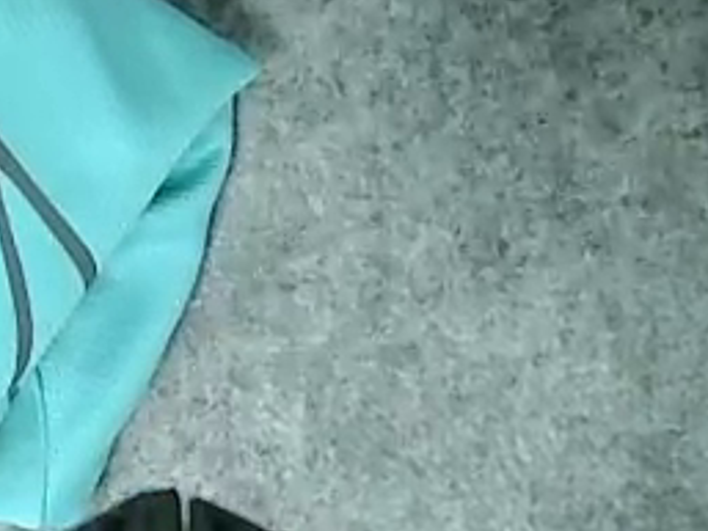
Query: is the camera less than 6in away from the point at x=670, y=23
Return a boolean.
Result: False
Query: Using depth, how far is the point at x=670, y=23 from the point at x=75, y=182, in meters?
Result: ~0.107m
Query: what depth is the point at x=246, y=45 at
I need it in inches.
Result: 8.7in or so.
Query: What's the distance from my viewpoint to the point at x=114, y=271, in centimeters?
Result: The point at x=114, y=271 sits about 20.9cm away.
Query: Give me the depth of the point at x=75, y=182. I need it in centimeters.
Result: 18.9cm or so.
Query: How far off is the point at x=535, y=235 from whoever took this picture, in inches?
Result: Somewhere near 8.9in.
